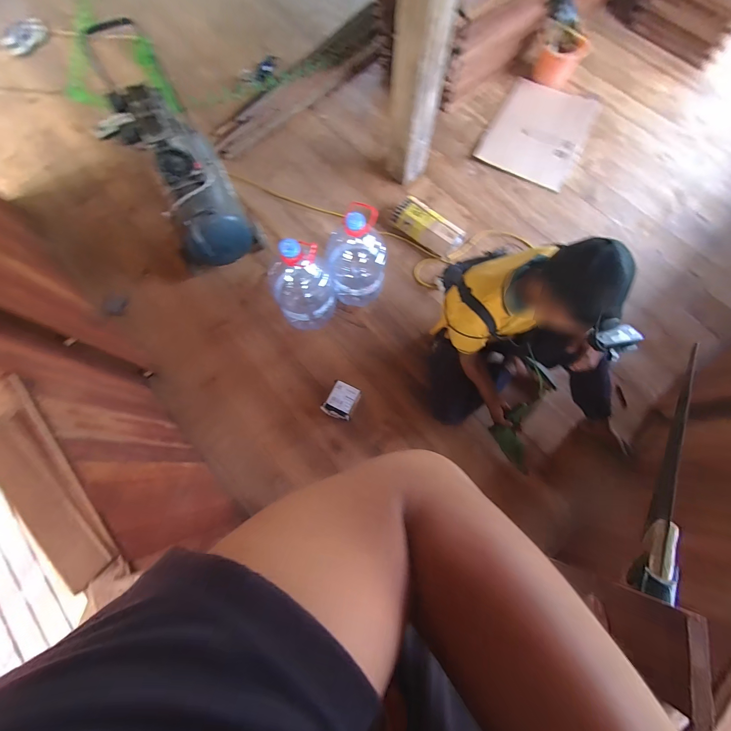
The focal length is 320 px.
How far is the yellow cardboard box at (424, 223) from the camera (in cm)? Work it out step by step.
Endpoints: (396, 206), (457, 248)
Actual size ≈ 39.0 cm
Apparent size = sqrt((457 - 396)^2 + (248 - 206)^2) = 74 px
Distance = focal length * actual size / apparent size = 320 * 39.0 / 74 = 168.6 cm
